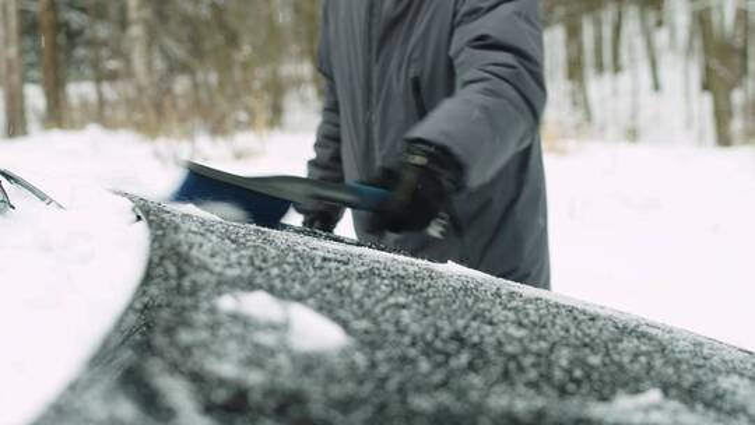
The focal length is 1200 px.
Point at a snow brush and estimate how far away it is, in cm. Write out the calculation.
Position in the image: (270, 193)
Endpoints: (178, 190), (387, 199)
Apparent size = √((387 − 178)² + (199 − 190)²) = 209 px
Physical size ≈ 38.0 cm
Depth = focal length × physical size ÷ apparent size = 1200 × 38.0 ÷ 209 = 218.2 cm
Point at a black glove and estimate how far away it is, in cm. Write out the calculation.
Position in the image: (417, 188)
Endpoints: (379, 232), (448, 150)
Apparent size = √((448 − 379)² + (232 − 150)²) = 107 px
Physical size ≈ 19.5 cm
Depth = focal length × physical size ÷ apparent size = 1200 × 19.5 ÷ 107 = 218.7 cm
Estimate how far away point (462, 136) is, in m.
2.226
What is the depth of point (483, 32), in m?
2.513
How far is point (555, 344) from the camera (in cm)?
170.4
